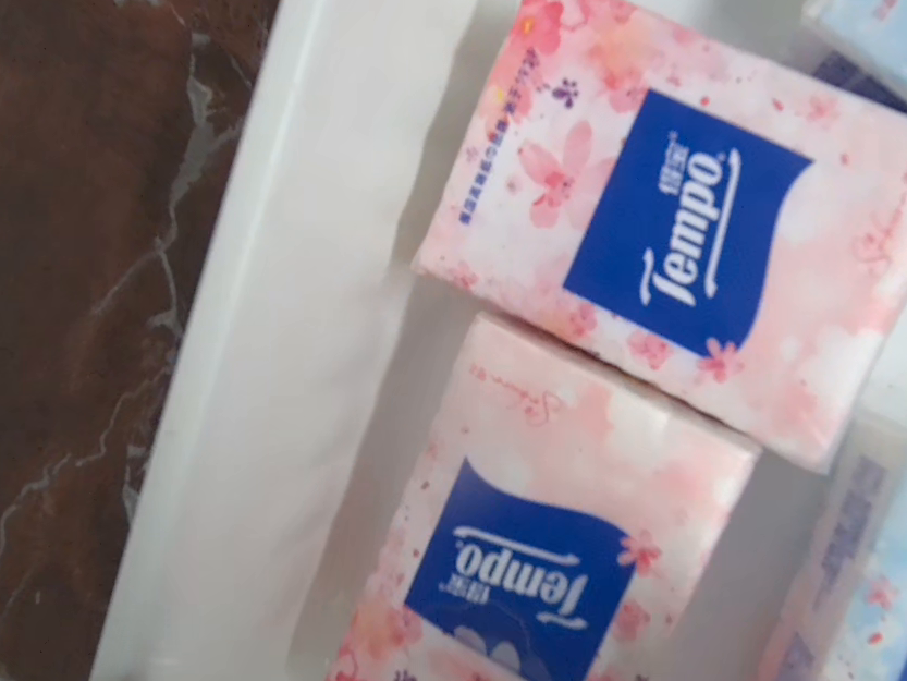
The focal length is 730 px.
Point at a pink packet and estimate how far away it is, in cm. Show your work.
Location: (576, 487)
Opposite edges: (392, 521), (662, 649)
Size in pixels = sqrt((662 - 392)**2 + (649 - 521)**2) = 299 px
Physical size ~ 4.9 cm
Distance from the camera = focal length * physical size / size in pixels = 730 * 4.9 / 299 = 12.0 cm
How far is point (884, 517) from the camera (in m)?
0.12
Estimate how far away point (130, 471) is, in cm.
17.2
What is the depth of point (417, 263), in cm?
12.9
